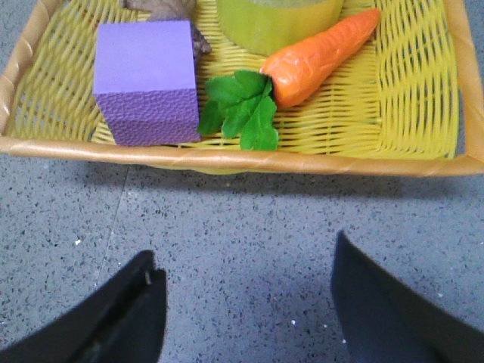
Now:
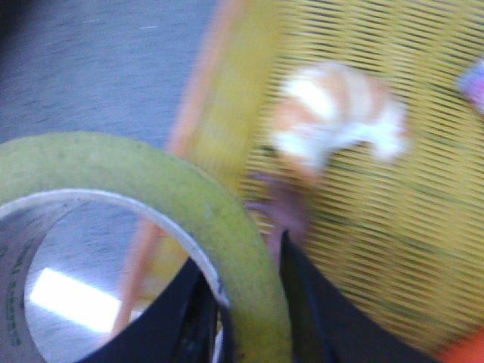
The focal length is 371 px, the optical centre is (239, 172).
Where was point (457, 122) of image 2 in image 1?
out of view
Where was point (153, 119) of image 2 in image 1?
out of view
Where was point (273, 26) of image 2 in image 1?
out of view
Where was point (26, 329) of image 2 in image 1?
out of view
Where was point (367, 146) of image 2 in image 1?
out of view
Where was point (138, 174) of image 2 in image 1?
out of view
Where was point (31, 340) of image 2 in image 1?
out of view
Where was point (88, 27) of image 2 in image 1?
out of view
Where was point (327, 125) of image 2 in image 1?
out of view
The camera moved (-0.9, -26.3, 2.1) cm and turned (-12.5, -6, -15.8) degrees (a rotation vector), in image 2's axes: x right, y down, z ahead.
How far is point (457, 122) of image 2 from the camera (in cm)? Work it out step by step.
Match in image 1: out of view, so can't triangulate
Depth ≈ 30.3 cm
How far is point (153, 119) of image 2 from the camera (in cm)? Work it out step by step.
Match in image 1: out of view, so can't triangulate
Depth ≈ 31.5 cm
